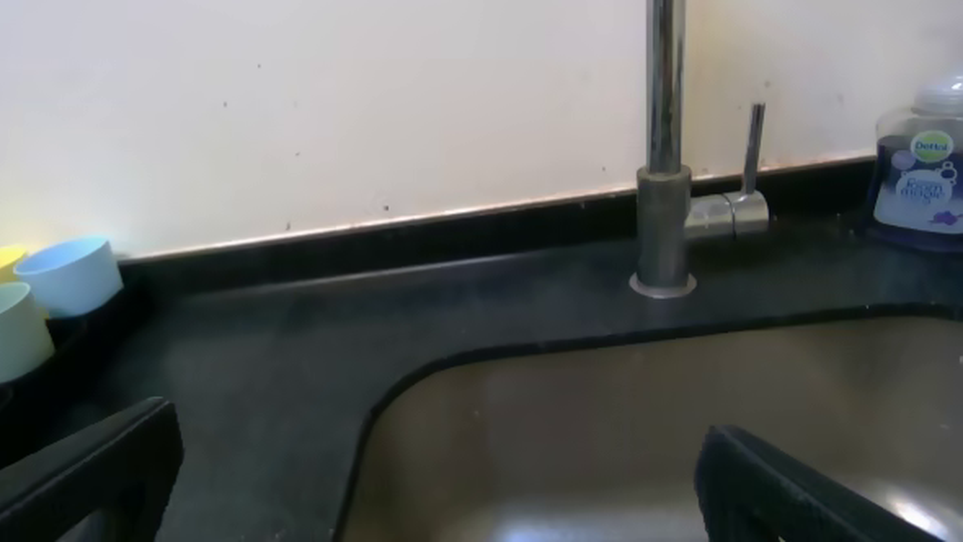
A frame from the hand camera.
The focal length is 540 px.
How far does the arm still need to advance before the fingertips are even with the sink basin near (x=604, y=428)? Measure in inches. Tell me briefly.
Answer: 8.4 in in the pointing direction.
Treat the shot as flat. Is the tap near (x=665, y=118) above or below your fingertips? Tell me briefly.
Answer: The tap near (x=665, y=118) appears above the fingertips in the shot.
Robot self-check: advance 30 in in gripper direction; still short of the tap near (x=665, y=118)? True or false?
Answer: false
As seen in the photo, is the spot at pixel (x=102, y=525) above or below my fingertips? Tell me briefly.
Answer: The spot at pixel (x=102, y=525) appears below the fingertips in the photo.
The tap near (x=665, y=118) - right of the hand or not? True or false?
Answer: true
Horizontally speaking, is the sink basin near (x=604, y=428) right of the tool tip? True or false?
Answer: true
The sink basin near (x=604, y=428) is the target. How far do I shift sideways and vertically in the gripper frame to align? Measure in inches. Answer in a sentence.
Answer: You'd move 4.6 in to the right and 8.7 in down.
